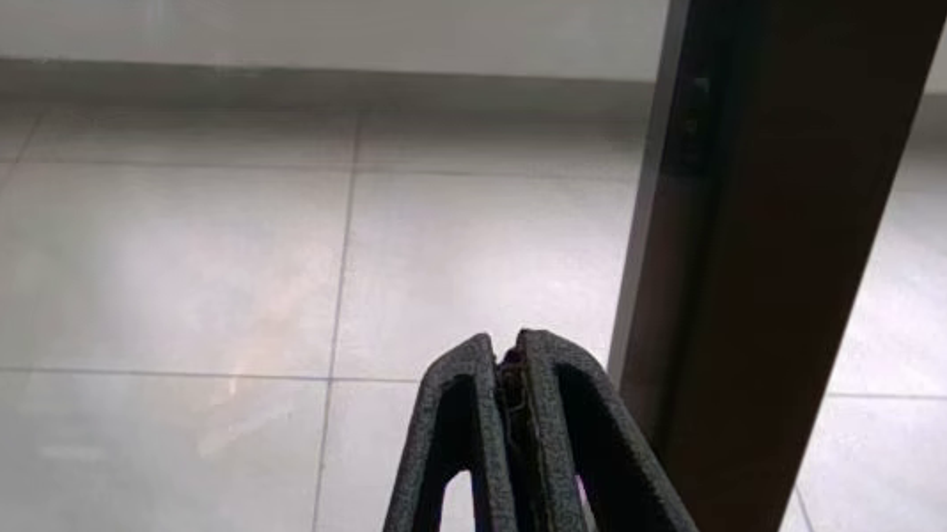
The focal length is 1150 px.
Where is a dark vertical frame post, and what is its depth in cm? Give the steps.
Pixel: (804, 34)
Edge pixels: (653, 111), (890, 186)
Size in the image = sqrt((890 - 653)^2 + (186 - 111)^2) = 249 px
True size: about 12.2 cm
Distance from the camera = focal length * true size / size in the image = 1150 * 12.2 / 249 = 56.3 cm
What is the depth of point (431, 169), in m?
2.010
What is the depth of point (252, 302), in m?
1.730
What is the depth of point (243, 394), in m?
1.571
